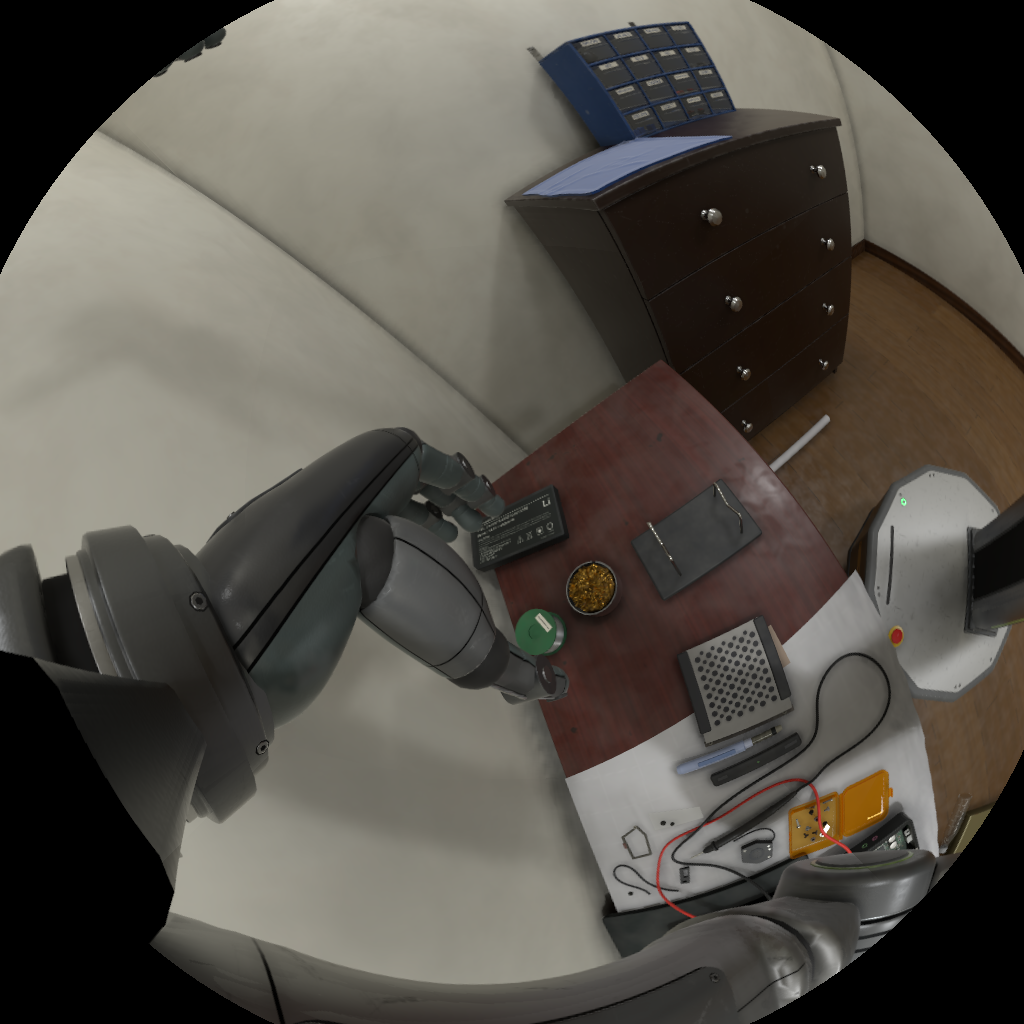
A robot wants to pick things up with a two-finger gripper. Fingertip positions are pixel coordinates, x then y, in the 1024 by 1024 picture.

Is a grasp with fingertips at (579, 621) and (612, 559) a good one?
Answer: Yes

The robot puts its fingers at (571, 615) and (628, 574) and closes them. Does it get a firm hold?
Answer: Yes

